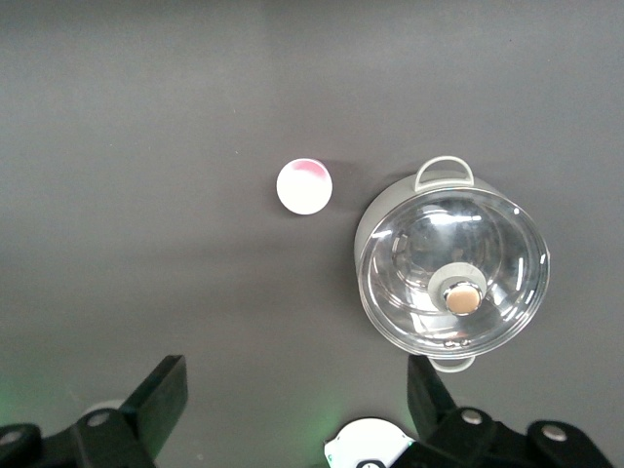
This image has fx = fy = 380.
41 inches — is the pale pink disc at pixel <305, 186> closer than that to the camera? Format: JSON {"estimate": true}
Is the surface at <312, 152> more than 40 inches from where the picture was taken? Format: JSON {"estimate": false}
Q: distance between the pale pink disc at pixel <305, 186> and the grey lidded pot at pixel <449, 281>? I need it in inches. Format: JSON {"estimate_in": 9.0}
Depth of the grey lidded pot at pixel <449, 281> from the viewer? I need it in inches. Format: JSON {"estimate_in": 17.2}
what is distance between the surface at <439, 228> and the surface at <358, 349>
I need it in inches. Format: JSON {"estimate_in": 10.5}
